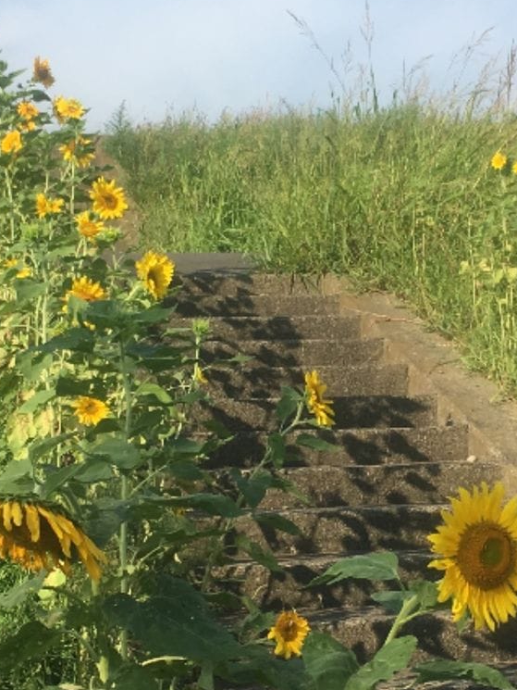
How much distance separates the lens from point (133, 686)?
2816 millimetres

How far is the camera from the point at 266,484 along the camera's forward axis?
342 centimetres

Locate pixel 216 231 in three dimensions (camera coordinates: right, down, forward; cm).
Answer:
(-31, -85, 1022)

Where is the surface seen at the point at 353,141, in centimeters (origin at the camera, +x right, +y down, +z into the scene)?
(62, -131, 881)

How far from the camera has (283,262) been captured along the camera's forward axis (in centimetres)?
785

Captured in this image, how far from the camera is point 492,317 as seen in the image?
21.2 ft

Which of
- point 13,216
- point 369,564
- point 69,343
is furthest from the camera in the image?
point 13,216

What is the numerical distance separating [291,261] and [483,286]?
4.52ft

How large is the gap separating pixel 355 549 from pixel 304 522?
218 mm

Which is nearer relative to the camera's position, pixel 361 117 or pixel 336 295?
pixel 336 295

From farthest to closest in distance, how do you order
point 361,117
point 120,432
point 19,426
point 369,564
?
point 361,117
point 19,426
point 120,432
point 369,564

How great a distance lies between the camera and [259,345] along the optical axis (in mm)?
6847

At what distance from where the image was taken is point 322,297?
25.0 ft

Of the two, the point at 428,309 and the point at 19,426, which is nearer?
the point at 19,426

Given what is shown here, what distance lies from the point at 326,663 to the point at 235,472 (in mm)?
1168

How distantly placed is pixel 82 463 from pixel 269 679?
711 mm

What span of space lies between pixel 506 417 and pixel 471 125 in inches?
130

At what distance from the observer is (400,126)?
29.7 feet

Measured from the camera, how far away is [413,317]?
7.21 metres

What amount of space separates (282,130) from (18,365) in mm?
7962

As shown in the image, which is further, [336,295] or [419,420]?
[336,295]

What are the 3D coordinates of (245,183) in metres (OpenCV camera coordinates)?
(-0.10, -1.24, 10.55)

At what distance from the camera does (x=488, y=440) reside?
5.63m
